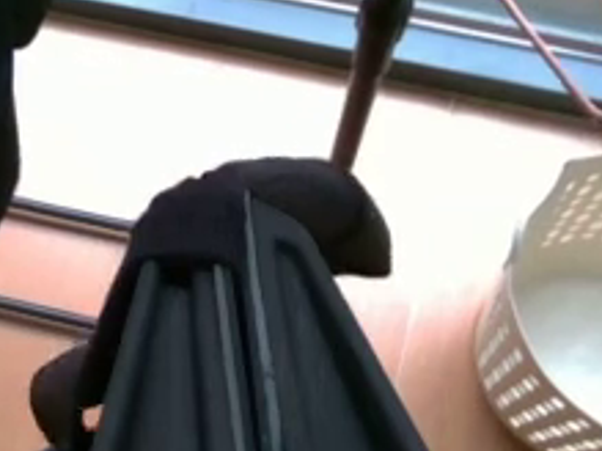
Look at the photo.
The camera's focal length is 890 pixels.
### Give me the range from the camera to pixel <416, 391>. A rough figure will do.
129 cm

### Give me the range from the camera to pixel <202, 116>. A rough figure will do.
146 cm

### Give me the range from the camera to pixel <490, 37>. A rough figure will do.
148 cm

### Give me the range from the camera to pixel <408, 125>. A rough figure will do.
148 cm

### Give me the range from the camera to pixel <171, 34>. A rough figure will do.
151 cm

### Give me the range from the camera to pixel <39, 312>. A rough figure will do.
129 cm

